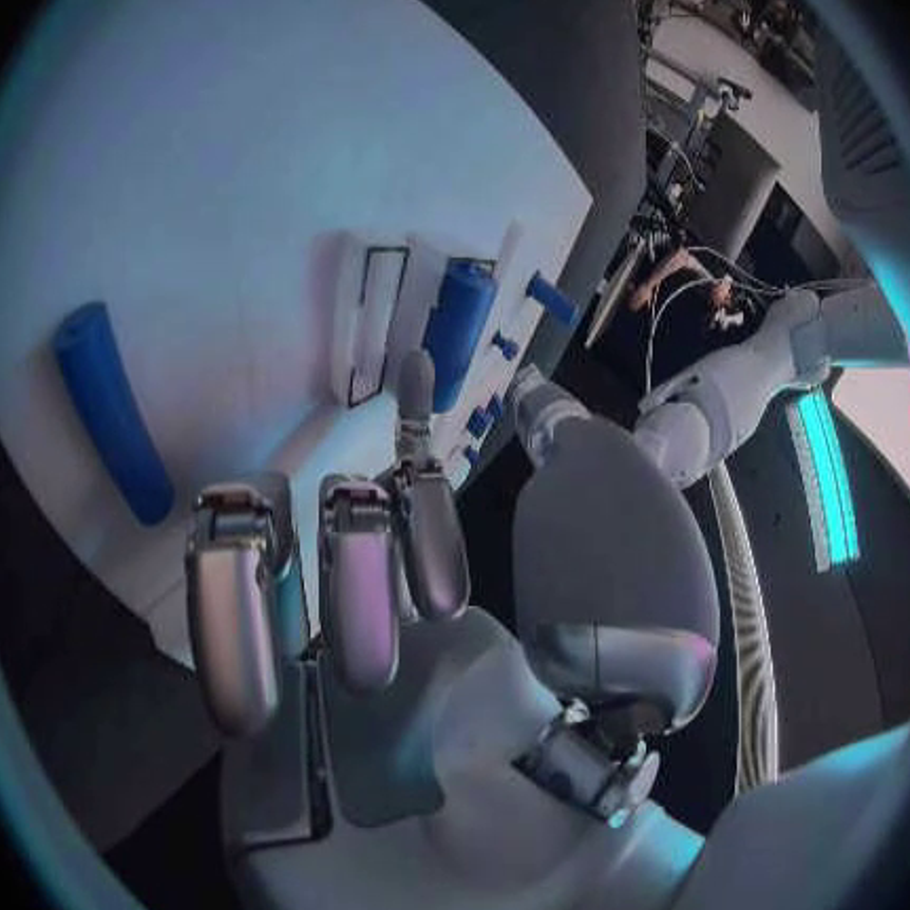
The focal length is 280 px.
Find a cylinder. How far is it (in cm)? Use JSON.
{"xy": [452, 326], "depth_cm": 11.7}
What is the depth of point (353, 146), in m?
0.062
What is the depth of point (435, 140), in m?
0.080
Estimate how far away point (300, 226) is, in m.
0.065
